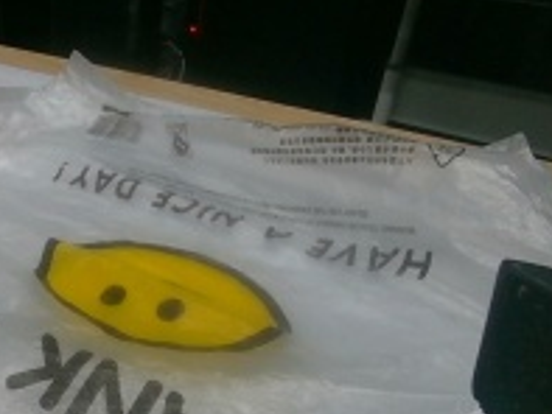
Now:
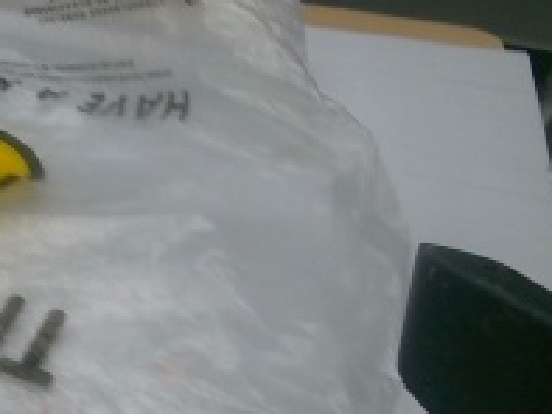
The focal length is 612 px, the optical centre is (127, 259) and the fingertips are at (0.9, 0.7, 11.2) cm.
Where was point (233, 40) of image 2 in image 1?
[493, 209]
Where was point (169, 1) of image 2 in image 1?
[417, 160]
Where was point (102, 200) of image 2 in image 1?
[364, 363]
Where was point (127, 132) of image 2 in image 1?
[362, 285]
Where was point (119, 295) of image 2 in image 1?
out of view
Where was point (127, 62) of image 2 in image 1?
[359, 212]
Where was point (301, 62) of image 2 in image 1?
out of view
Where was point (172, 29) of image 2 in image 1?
[418, 188]
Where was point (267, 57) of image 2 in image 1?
[533, 230]
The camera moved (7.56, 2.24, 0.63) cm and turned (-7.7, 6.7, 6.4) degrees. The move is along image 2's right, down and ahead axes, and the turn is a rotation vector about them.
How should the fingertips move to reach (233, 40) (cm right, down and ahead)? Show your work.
Match in image 1: (493, 209)
Lens distortion: small
With the camera's turn undone = (493, 209) rotated by (7.7, -6.7, -6.4) degrees = (397, 95)
Parallax in x = 397 - 233 = 164 px
Pixels from centre = 397 - 127 = 270 px
Depth = (focal length * move right - pixels from centre * move ahead) / parallax = (612 * 7.56 - 270 * 0.63) / 164 = (4626.72 - 170.1) / 164 = 4456.62 / 164 = 27.2 cm
Right of the camera = (x - centre x) * depth / focal length = (233 - 127) * 27.2 / 612 = 4.7 cm
Down from the camera = (y - centre y) * depth / focal length = (40 - 259) * 27.2 / 612 = -9.7 cm
Offset = (right, down, depth) - fingertips = (4.7, -9.7, 27.2) - (0.9, 0.7, 11.2) = (3.8, -10.4, 16.0) cm
Would the fingertips close on that exact spot? no
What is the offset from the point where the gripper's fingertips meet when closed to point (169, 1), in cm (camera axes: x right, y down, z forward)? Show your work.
Match in image 1: (417, 160)
Lens distortion: small
With the camera's turn undone = (417, 160) rotated by (7.7, -6.7, -6.4) degrees = (325, 52)
Parallax in x = 325 - 169 = 156 px
Pixels from centre = 325 - 127 = 198 px
Depth = (focal length * move right - pixels from centre * move ahead) / parallax = (612 * 7.56 - 198 * 0.63) / 156 = (4626.72 - 124.74) / 156 = 4501.98 / 156 = 28.9 cm
Right of the camera ~ 2.0 cm
Down from the camera ~ -12.3 cm
Offset = (right, down, depth) - fingertips = (2.0, -12.3, 28.9) - (0.9, 0.7, 11.2) = (1.1, -13.0, 17.7) cm
Would the fingertips close on that exact spot? no
